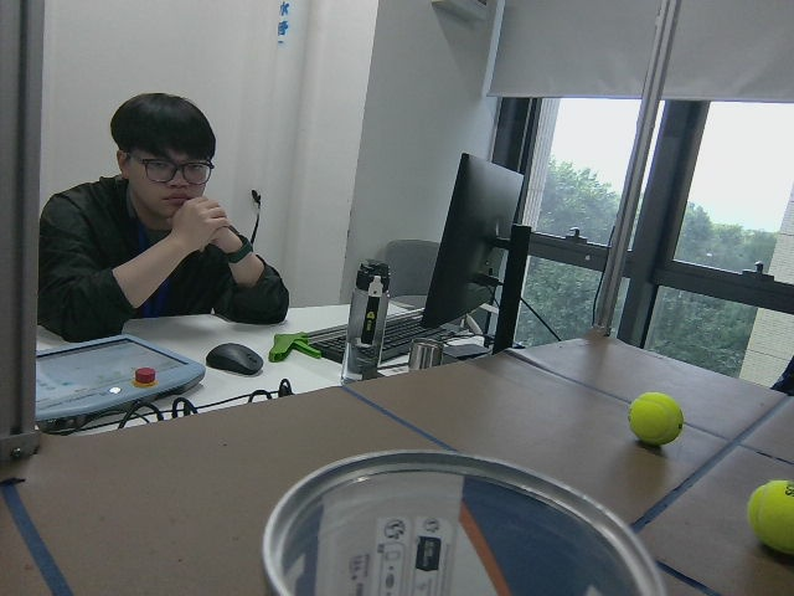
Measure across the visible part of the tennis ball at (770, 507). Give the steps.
Physical span ≈ 5.9 cm
Opposite edges: (770, 482), (770, 546)
Span in pixels = 546 - 482 = 64 px
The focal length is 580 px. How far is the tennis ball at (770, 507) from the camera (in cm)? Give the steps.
Depth = focal length · physical span / span in pixels = 580 · 5.9 / 64 = 53.5 cm
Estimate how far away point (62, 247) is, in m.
1.107
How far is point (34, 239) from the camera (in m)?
0.460
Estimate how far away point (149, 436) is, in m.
0.577
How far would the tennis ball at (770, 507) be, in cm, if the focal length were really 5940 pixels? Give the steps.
Depth = focal length · physical span / span in pixels = 5940 · 5.9 / 64 = 547.6 cm
